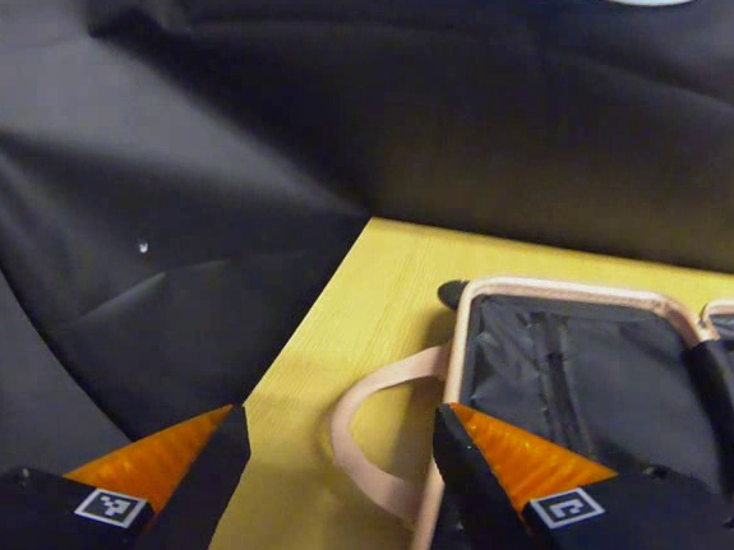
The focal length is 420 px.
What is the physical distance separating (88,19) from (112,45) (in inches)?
1.83

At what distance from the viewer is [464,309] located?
32.6 centimetres

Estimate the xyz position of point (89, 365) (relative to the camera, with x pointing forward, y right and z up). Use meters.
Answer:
(0.398, -0.321, -0.133)

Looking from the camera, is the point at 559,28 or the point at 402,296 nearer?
the point at 559,28

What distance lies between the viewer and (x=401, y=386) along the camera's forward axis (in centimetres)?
31.8

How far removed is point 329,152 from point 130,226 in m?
0.245

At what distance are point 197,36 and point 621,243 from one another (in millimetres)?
544

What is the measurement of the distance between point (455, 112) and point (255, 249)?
0.994ft

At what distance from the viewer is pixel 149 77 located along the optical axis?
1.095ft

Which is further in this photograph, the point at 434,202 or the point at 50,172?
the point at 434,202

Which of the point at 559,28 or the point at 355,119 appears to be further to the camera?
the point at 355,119

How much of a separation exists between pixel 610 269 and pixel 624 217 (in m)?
0.085

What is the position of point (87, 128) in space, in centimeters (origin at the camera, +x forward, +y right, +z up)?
(31.8, -27.9, 15.7)

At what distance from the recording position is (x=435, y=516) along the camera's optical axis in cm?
19.1

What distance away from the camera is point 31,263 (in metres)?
0.328

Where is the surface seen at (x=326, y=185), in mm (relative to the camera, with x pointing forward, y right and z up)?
(479, -49, 119)

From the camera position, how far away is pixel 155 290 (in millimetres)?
470

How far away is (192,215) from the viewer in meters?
0.443

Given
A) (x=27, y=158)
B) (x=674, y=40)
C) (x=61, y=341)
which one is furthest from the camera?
(x=61, y=341)

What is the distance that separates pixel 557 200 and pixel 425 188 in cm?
15.0

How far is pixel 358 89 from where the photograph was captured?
13.81 inches

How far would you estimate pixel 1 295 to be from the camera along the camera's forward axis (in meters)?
0.307

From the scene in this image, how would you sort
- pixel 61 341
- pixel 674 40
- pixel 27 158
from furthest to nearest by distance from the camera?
pixel 61 341, pixel 27 158, pixel 674 40
